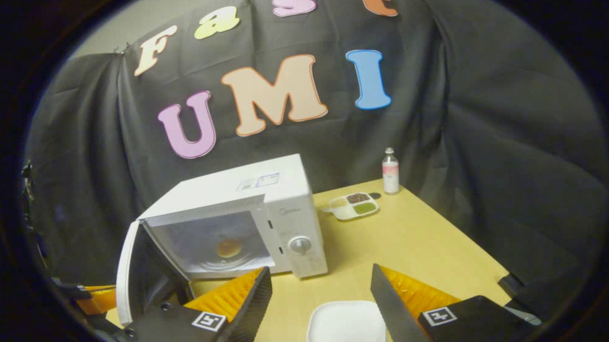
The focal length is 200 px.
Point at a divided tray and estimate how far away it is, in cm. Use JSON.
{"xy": [355, 205], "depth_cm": 66.9}
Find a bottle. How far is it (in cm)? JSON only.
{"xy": [391, 171], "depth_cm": 66.6}
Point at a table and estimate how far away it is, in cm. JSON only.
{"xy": [415, 245], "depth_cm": 43.6}
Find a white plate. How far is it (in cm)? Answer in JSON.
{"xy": [346, 326], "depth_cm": 27.0}
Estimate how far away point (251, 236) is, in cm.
53.6
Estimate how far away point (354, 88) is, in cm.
66.1
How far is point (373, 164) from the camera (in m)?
0.81
